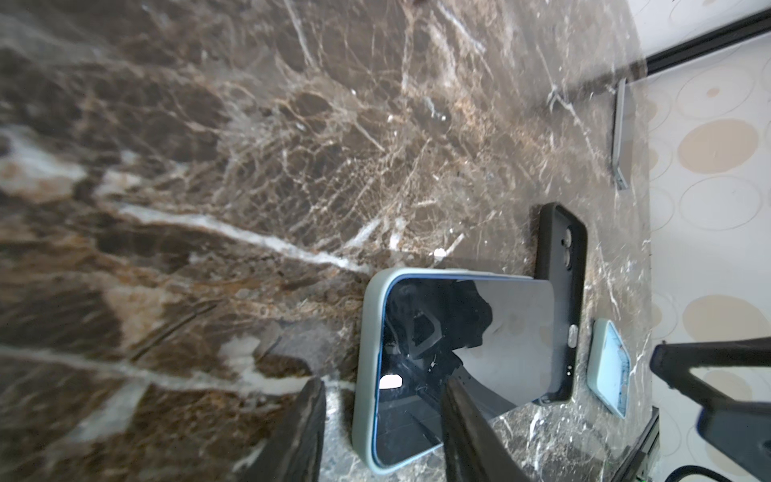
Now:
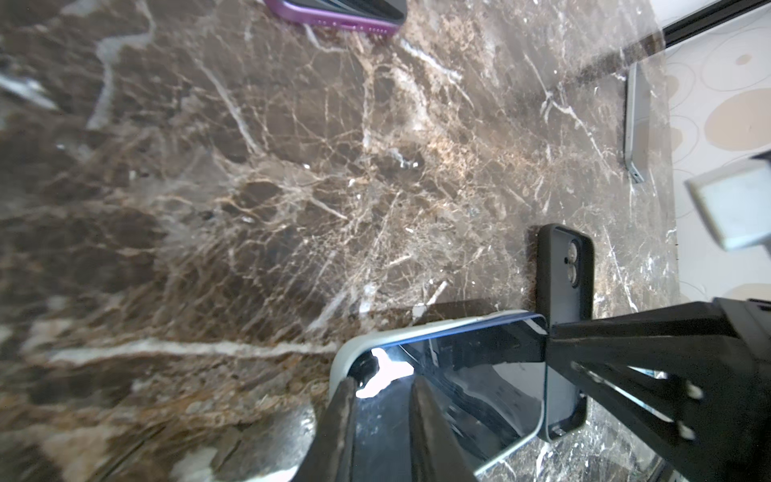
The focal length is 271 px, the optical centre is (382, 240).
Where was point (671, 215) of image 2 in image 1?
[647, 226]
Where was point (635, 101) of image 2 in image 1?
[622, 113]
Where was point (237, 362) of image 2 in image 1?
[283, 260]
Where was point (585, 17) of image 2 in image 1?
[586, 27]
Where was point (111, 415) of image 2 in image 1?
[168, 281]
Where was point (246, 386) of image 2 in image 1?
[290, 285]
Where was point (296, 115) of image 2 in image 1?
[347, 42]
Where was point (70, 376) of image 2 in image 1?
[135, 232]
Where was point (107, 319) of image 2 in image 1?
[172, 186]
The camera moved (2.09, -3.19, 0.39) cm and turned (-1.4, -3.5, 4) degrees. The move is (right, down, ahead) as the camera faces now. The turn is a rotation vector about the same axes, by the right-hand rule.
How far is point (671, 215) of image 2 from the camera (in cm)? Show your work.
Match in image 1: (647, 226)
Lens distortion: small
Corrected for the turn = (647, 226) rotated by (1.4, 3.5, -4) degrees = (680, 198)
Parallax in y = 198 - 215 = -17 px
Pixels from centre = 198 - 240 = -42 px
Depth = (focal length * move down - pixels from centre * move ahead) / parallax = (271 * (-3.19) - (-42) * 0.39) / (-17) = (-864.49 - (-16.38)) / (-17) = -848.11 / (-17) = 49.9 cm
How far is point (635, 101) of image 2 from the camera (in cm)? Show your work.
Match in image 1: (622, 113)
Lens distortion: small, but non-square pixels can throw off triangulation
Depth ~ 36.1 cm
